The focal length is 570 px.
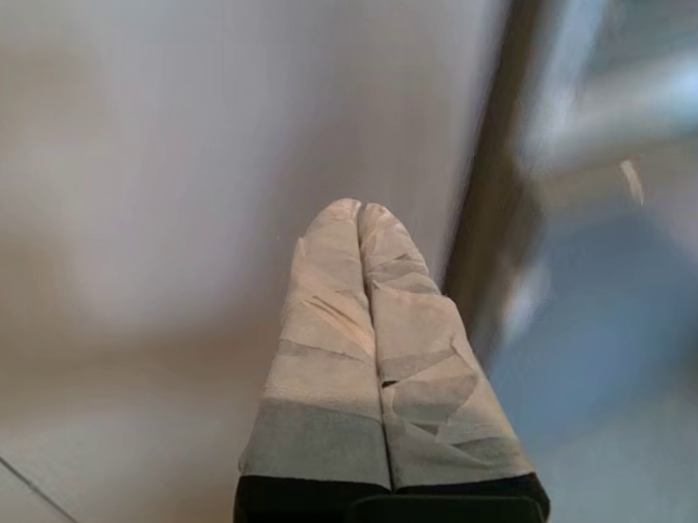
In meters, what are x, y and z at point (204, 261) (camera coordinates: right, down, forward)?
(-0.131, -0.001, 0.500)

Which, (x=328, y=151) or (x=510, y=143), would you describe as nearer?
(x=328, y=151)

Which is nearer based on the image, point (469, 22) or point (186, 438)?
point (469, 22)

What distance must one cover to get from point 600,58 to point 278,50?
1.100ft

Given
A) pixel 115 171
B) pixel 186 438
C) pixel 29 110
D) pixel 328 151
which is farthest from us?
pixel 186 438

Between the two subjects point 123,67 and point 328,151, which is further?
point 328,151

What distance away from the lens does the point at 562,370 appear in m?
0.922

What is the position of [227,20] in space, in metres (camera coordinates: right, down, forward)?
(-0.078, -0.153, 0.353)

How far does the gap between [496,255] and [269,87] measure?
348 mm

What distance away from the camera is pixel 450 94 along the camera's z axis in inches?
19.52

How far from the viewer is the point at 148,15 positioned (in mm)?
329

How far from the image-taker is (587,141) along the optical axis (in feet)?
1.905

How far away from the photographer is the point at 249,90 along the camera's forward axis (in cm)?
39.7

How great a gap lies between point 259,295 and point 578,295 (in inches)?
15.68

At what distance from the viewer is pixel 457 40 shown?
456 mm

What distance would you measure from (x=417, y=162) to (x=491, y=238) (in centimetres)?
15.3

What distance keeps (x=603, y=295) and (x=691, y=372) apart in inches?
28.34

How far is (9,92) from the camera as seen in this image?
1.055 feet

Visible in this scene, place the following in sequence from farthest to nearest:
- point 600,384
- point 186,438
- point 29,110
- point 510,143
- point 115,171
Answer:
point 600,384
point 186,438
point 510,143
point 115,171
point 29,110

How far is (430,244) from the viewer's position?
0.648 meters

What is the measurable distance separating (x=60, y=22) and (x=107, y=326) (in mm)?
281

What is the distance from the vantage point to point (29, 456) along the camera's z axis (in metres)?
0.592

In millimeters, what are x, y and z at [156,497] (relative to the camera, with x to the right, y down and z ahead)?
(-278, 337, 802)
